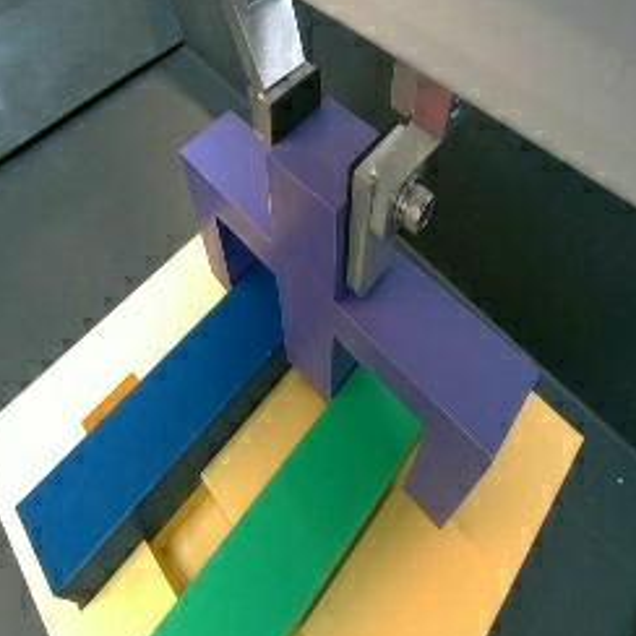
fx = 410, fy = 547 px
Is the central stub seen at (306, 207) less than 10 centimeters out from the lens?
No.
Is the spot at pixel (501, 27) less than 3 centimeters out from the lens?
No.
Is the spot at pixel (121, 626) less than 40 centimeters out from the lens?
Yes.
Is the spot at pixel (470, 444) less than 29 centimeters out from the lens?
Yes.
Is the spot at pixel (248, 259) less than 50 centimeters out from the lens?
Yes.
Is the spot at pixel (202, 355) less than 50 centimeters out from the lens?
Yes.
